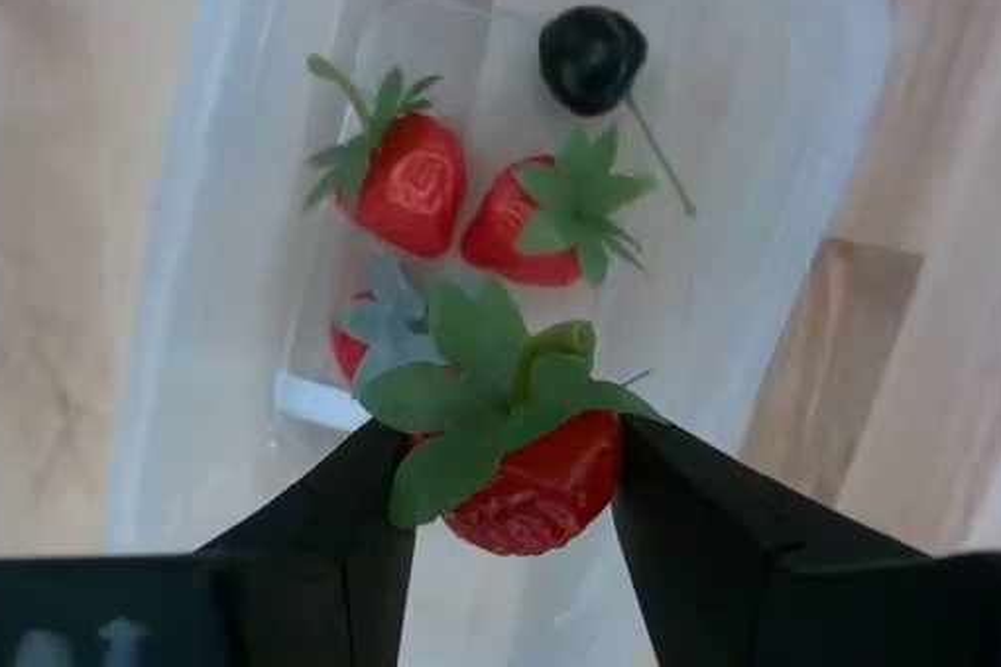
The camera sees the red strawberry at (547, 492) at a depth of nine centimetres.
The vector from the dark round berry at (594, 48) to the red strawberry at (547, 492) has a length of ten centimetres.
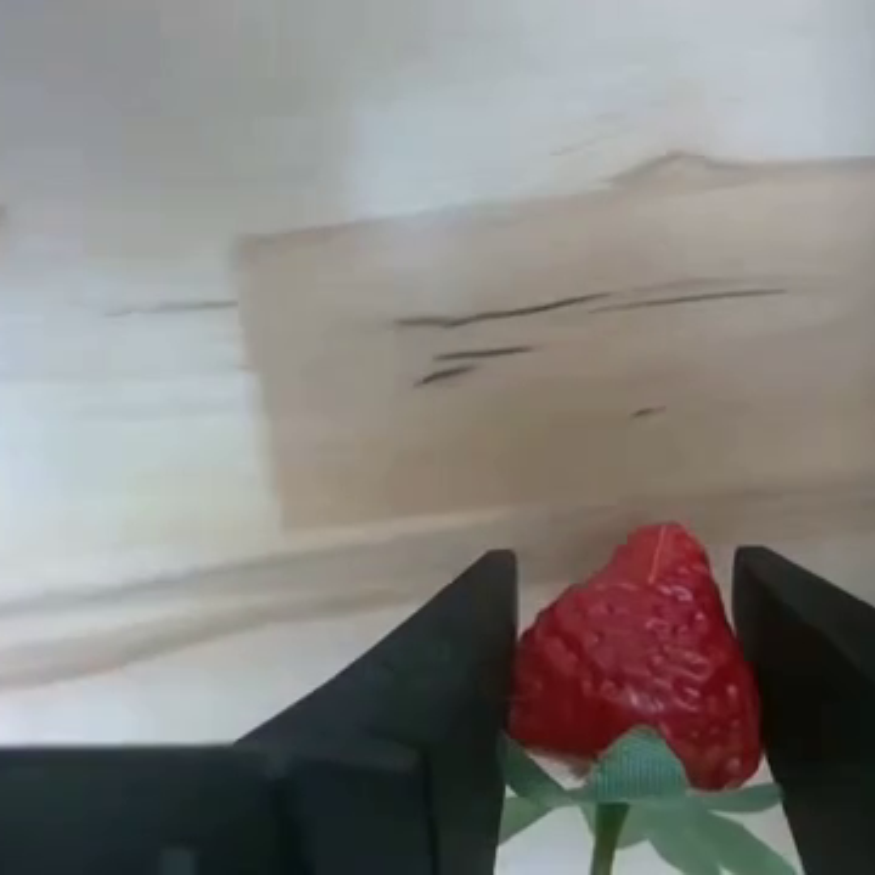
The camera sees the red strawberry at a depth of nine centimetres.
